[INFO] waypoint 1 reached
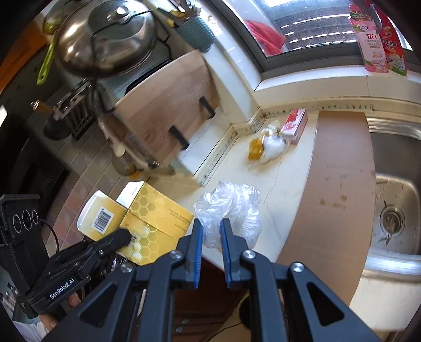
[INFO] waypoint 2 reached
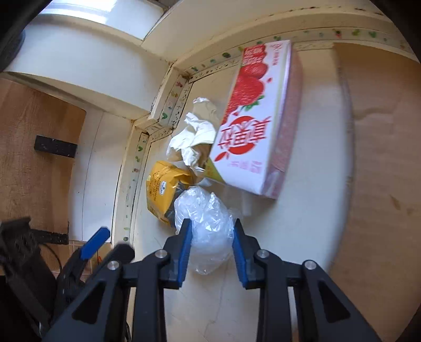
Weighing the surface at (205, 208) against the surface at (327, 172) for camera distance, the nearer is the surface at (327, 172).
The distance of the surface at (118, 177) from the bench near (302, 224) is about 31.5 cm.
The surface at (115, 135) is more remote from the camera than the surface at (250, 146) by 16.7 cm.
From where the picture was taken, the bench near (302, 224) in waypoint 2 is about 10.2 cm away.
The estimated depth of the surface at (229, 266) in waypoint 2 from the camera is 13.8 cm.
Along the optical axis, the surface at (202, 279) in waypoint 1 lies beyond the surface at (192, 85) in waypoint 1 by 16.2 cm.
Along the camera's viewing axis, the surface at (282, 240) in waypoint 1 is 27.1 cm out.
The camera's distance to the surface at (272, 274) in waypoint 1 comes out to 6.3 cm.
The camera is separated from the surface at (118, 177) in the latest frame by 28.6 cm.
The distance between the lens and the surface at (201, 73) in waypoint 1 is 41.0 cm.
